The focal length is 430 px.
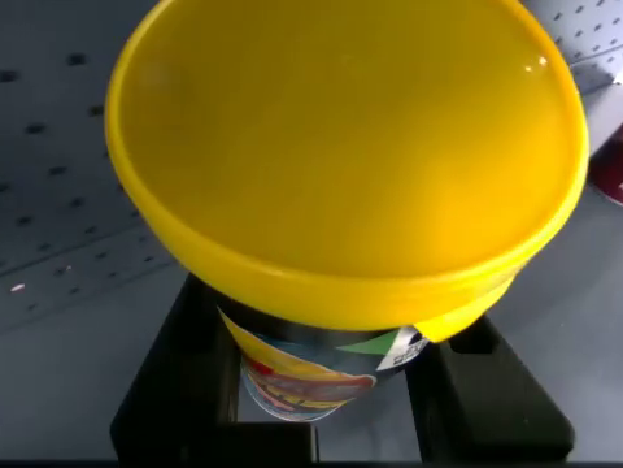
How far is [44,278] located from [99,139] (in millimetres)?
94

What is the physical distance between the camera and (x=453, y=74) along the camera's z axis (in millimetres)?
63

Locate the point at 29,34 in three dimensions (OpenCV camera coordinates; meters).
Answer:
(-0.110, -0.078, 0.158)

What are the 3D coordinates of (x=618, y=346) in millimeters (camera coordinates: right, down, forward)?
(196, 72, 281)

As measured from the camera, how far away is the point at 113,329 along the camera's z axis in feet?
0.825

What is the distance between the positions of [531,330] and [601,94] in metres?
0.320

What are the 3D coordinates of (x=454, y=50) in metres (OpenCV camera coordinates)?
(0.021, -0.027, 0.064)

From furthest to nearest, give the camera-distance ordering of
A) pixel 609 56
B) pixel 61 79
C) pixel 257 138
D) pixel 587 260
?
pixel 609 56 → pixel 587 260 → pixel 61 79 → pixel 257 138

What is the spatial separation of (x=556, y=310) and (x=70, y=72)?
316 mm

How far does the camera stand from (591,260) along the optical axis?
0.323 m

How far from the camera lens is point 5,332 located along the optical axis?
0.798 feet

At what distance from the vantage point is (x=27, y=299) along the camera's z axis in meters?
0.237

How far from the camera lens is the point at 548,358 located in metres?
0.270

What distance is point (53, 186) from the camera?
205 mm

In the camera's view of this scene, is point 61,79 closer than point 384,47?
No

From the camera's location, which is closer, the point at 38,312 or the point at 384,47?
the point at 384,47

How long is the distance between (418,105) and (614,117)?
47.8 cm

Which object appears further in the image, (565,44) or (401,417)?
(565,44)

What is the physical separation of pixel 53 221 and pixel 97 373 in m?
0.090

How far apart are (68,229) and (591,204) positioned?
0.389 metres

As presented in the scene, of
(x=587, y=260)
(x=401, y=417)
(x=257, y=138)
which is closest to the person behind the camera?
(x=257, y=138)

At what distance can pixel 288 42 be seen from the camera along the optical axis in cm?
6.3

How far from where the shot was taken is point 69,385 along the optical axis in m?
0.229
